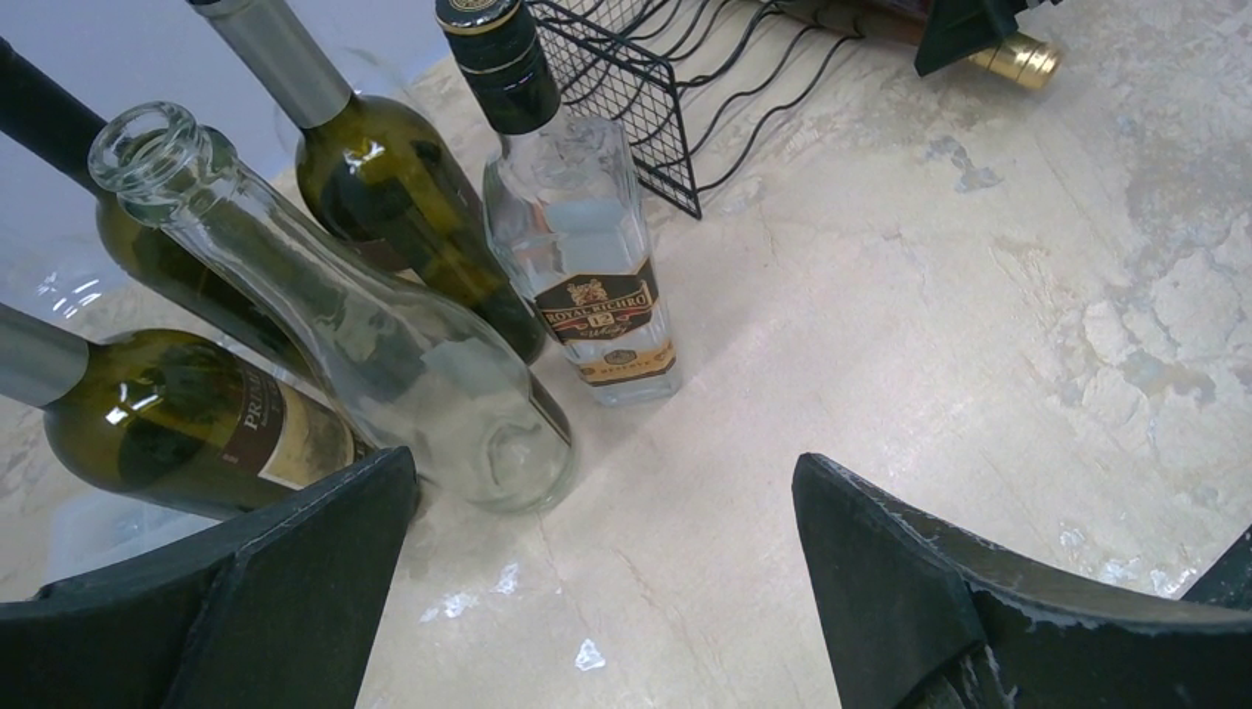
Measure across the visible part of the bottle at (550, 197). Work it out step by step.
Physical span ≈ 6.5 cm
Endpoints: (485, 213), (635, 178)
Span in pixels = √((635 - 485)² + (213 - 178)²) = 154 px
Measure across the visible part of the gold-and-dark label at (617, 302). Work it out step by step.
Physical span ≈ 5.8 cm
Endpoints: (543, 318), (658, 294)
Span in pixels = √((658 - 543)² + (318 - 294)²) = 117 px
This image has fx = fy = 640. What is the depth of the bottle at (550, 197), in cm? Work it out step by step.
Distance = focal length × physical span / span in pixels = 640 × 6.5 / 154 = 27.0 cm
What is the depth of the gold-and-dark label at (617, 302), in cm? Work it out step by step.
Distance = focal length × physical span / span in pixels = 640 × 5.8 / 117 = 31.7 cm
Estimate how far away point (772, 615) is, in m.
0.363
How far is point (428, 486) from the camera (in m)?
0.436
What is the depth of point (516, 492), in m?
0.367
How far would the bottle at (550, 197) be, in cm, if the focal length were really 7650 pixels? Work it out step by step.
Distance = focal length × physical span / span in pixels = 7650 × 6.5 / 154 = 322.9 cm
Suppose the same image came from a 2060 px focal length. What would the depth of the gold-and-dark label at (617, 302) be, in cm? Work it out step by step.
Distance = focal length × physical span / span in pixels = 2060 × 5.8 / 117 = 102.1 cm
